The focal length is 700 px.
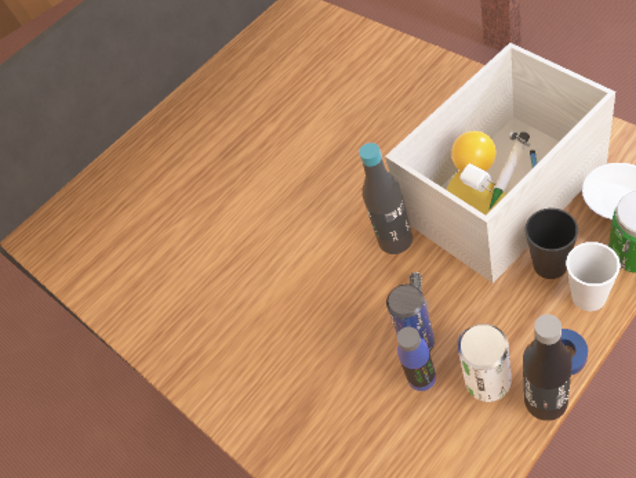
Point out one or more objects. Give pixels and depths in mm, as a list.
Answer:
- bowl [614, 185]: 1130 mm
- charger [476, 178]: 1053 mm
- can [410, 311]: 954 mm

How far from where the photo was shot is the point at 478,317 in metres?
1.069

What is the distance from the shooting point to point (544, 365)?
832 millimetres

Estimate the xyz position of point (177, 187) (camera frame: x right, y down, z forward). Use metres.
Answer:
(-0.269, -0.100, 1.382)

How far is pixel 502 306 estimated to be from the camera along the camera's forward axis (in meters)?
1.069

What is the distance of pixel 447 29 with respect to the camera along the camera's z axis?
2523 millimetres

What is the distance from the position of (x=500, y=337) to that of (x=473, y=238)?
0.576ft

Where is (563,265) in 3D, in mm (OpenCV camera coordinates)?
(370, 41, 1038)

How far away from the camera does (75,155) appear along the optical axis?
1445 mm

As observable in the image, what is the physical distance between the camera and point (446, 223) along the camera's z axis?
1.069 meters

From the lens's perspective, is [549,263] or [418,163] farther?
[418,163]

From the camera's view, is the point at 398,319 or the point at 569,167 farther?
the point at 569,167

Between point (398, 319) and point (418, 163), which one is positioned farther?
point (418, 163)

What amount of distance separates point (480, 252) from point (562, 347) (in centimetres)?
24.7

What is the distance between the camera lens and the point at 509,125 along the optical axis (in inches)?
49.50

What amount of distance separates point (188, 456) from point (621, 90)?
1687 mm

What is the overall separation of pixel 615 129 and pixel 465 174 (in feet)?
1.103

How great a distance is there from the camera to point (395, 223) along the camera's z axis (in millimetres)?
1101
